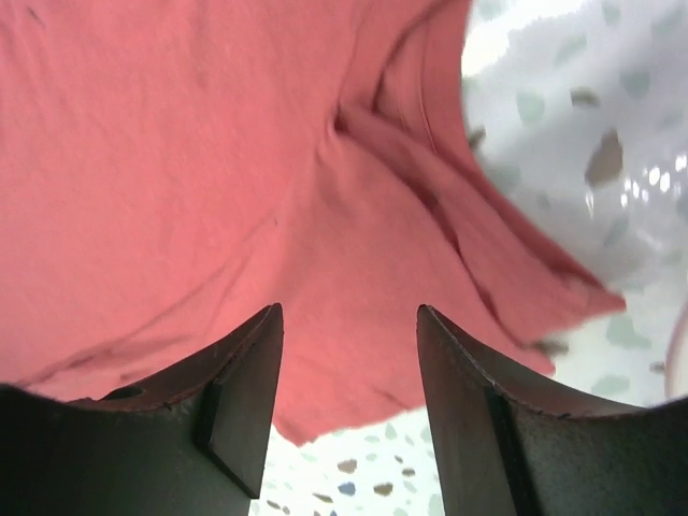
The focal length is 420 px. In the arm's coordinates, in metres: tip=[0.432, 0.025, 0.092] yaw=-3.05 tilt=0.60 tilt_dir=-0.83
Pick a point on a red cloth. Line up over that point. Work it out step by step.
Red cloth: at (213, 160)
Going straight down, the gripper lands at: (408, 243)
Error right in the image ~ -0.114 m
Error up in the image ~ 0.036 m
Image right, in the arm's axes = (cos(yaw), sin(yaw)) = (cos(-3.05), sin(-3.05)) = (-0.996, -0.091)
Image up, in the arm's axes = (-sin(yaw), cos(yaw)) = (0.091, -0.996)
Move = error right * image right + error up * image up = -0.114 * (-0.996, -0.091) + 0.036 * (0.091, -0.996) = (0.117, -0.025) m
Goal = tip + move = (0.432, 0.025) + (0.117, -0.025) = (0.549, 0.000) m
Distance to move = sqrt(0.117**2 + (-0.025)**2) = 0.120 m
Lined up already (within 0.02 m)? 0.120 >= 0.02, so no
